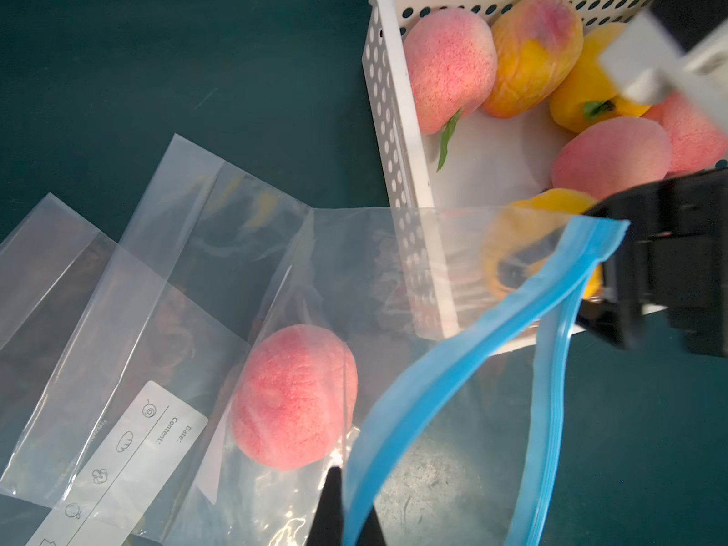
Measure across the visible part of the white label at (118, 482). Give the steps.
True size: about 5.2 cm
Opposite edges: (89, 461), (149, 505)
Size in the image = sqrt((149 - 89)^2 + (505 - 461)^2) = 74 px
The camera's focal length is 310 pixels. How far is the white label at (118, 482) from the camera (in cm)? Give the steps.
Distance = focal length * true size / size in the image = 310 * 5.2 / 74 = 21.8 cm
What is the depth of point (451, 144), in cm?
27.0
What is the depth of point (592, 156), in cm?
24.4
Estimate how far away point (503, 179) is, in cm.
27.8
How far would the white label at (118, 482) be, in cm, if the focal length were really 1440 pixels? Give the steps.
Distance = focal length * true size / size in the image = 1440 * 5.2 / 74 = 101.2 cm
